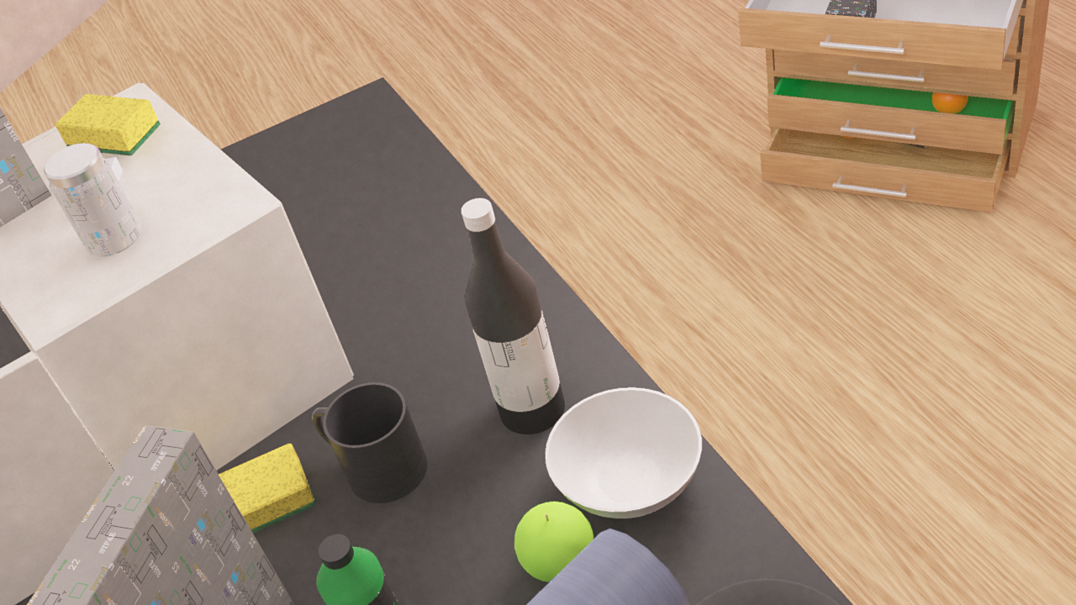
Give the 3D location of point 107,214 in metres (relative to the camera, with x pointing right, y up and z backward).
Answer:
(-0.441, 0.090, -1.253)

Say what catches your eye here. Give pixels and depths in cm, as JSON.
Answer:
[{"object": "sponge", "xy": [269, 487], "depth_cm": 133.7}, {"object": "jar", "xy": [92, 199], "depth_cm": 123.5}]

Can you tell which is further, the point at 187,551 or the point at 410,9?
the point at 410,9

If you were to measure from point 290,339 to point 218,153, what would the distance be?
227 millimetres

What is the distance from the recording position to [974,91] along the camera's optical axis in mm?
2623

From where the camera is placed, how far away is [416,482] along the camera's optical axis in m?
1.34

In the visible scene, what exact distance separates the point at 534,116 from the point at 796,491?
1.40m

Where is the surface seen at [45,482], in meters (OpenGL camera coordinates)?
(-0.512, -0.187, -1.271)

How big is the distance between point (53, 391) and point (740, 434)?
4.761 ft

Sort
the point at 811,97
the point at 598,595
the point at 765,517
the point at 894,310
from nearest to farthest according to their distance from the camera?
the point at 598,595 → the point at 765,517 → the point at 894,310 → the point at 811,97

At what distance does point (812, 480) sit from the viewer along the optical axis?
2.26m

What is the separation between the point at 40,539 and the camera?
4.275 ft

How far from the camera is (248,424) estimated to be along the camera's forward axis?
55.71 inches

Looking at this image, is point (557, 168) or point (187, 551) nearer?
point (187, 551)

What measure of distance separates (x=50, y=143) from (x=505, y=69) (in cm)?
208.5

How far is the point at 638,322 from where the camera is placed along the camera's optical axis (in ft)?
8.65

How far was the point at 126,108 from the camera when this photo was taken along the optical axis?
1.43 meters

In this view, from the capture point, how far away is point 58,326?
1220 millimetres
